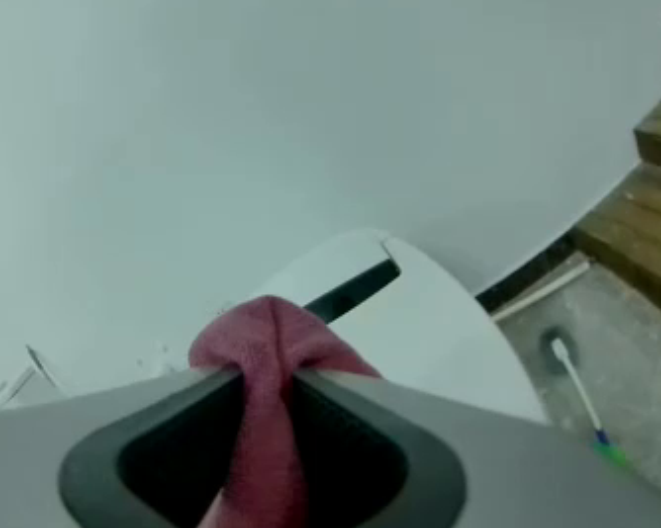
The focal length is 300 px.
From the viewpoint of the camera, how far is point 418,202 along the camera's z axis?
68.4 cm

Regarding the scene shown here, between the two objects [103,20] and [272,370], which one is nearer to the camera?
[272,370]

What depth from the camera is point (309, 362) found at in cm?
11.3

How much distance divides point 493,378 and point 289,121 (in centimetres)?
55.5

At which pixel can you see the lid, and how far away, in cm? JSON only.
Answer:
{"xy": [432, 315], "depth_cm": 35.7}

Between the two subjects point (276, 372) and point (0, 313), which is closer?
point (276, 372)

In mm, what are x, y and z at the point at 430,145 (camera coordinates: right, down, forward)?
(225, -251, 624)

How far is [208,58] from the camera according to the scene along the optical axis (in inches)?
19.35

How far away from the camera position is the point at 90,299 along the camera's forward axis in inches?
29.58

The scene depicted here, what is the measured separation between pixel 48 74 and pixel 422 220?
1004 mm

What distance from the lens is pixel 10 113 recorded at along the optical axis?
45.7 centimetres

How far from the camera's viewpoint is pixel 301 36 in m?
0.494

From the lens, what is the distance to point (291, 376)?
0.349ft

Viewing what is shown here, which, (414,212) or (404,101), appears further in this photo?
(414,212)

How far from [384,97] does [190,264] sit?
0.606 metres

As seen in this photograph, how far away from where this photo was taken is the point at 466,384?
0.286 metres

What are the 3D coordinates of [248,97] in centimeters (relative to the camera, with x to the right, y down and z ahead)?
(-16.0, -34.4, 54.1)

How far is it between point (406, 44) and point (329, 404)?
2.187 ft

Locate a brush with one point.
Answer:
(563,354)

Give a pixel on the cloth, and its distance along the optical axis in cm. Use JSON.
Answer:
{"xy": [258, 485], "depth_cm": 9.7}
